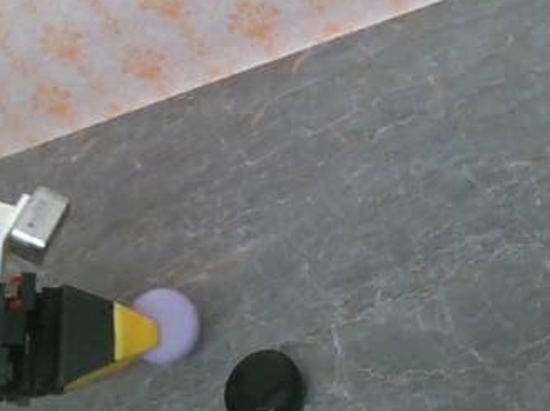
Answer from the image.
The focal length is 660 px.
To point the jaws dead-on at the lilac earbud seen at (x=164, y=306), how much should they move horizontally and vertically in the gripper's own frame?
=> It's 5.4 centimeters to the left and 22.3 centimeters down.
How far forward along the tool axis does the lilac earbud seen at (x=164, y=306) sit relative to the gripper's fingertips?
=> Roughly 27.6 centimeters ahead of the tips.
